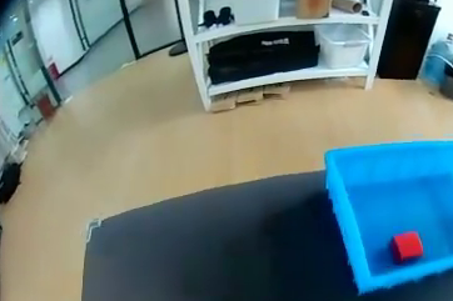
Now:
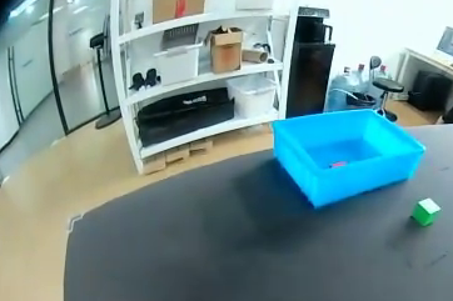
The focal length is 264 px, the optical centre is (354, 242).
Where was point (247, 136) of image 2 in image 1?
[329, 86]
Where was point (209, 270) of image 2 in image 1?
out of view
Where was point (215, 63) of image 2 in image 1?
[300, 7]
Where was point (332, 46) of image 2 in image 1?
[436, 9]
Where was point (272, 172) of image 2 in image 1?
[319, 216]
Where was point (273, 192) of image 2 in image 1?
[313, 253]
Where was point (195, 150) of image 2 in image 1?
[270, 94]
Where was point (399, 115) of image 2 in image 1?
out of view
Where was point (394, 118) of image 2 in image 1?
out of view
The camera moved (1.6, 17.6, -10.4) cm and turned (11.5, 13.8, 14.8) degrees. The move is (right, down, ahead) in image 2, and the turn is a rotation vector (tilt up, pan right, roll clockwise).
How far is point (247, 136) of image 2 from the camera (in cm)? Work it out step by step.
Same point in image 1: (329, 86)
Lens distortion: too large to triangulate
Depth: about 171.5 cm
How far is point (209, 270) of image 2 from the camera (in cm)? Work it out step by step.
Same point in image 1: out of view, so can't triangulate
Depth: about 29.1 cm
